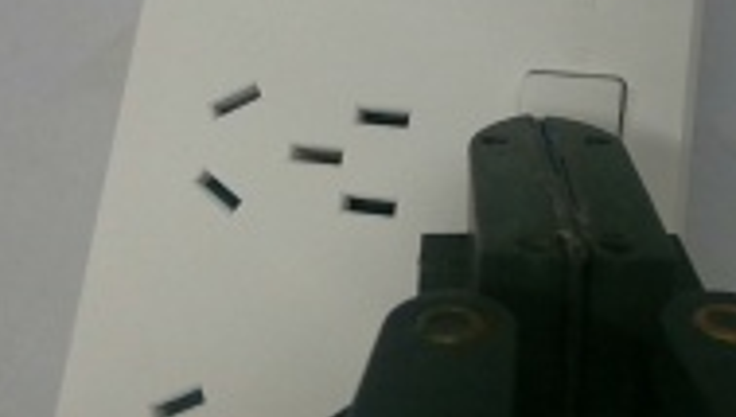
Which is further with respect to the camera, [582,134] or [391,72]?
[391,72]

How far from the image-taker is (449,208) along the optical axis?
0.114 metres

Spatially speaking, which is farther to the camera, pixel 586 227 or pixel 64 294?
pixel 64 294

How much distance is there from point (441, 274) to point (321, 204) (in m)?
0.040

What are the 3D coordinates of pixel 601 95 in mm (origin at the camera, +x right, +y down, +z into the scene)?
(31, -15, 109)

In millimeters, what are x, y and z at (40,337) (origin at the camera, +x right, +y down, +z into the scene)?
(-58, 23, 162)

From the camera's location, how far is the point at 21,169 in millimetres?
169

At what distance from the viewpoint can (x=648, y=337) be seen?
7.1 cm

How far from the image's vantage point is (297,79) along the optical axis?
0.410 feet

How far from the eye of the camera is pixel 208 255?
12.6 cm

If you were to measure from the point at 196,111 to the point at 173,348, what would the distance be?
3.5cm

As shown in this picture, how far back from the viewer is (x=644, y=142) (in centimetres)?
10.7

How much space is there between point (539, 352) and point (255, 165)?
62 mm

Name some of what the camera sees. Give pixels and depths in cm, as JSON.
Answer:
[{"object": "power strip", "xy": [383, 5], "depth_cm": 12.2}, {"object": "small rocker switch", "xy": [574, 99], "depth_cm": 11.1}]

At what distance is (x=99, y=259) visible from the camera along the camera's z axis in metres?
0.132

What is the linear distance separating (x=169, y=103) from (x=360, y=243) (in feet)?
0.125

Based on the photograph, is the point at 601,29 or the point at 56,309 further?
the point at 56,309

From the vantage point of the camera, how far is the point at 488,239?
0.075 m
